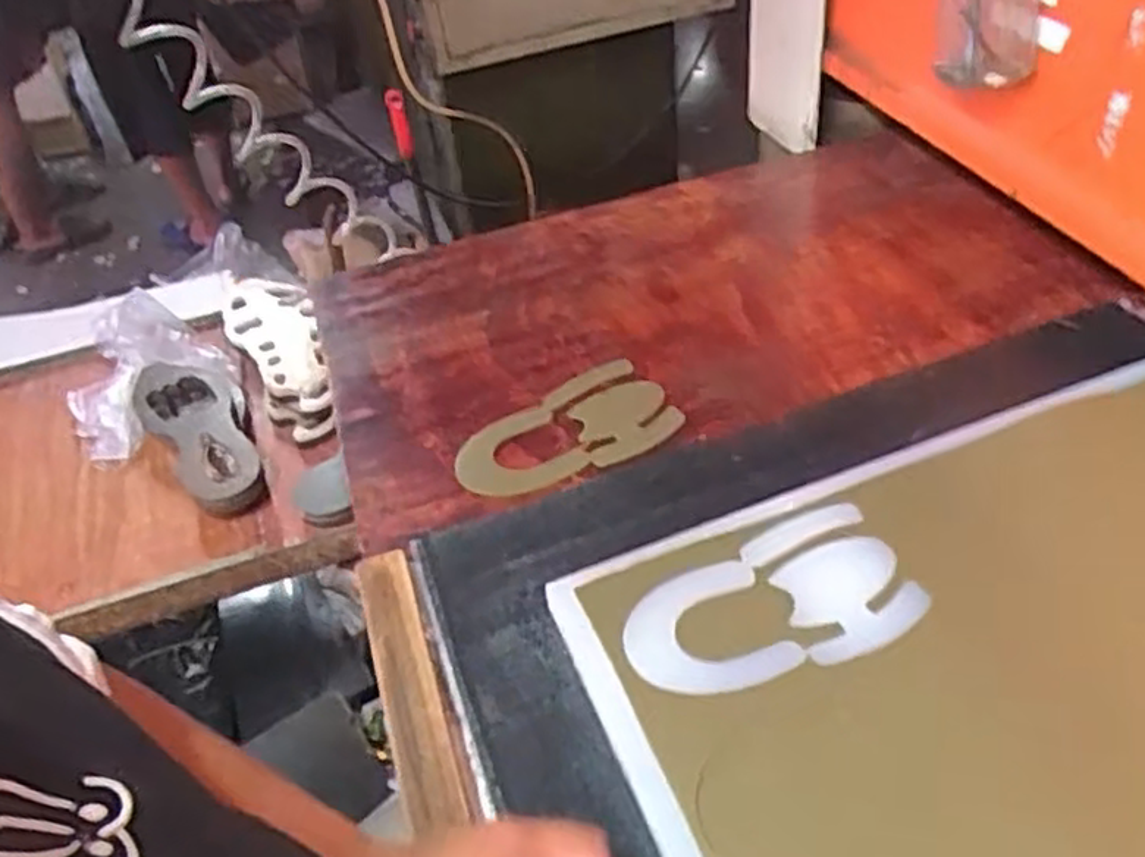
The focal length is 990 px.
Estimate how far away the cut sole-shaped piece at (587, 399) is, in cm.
76.2
